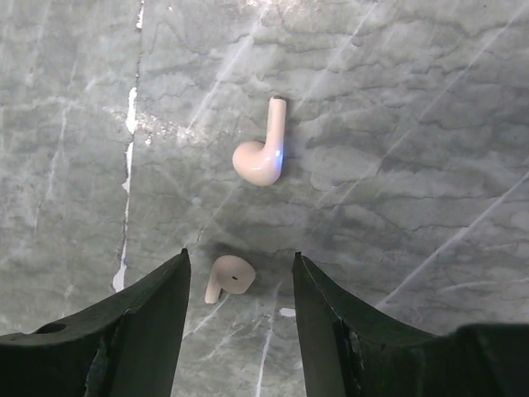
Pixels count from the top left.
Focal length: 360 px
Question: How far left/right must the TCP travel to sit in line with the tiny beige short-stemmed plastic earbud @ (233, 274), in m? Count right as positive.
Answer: -0.003

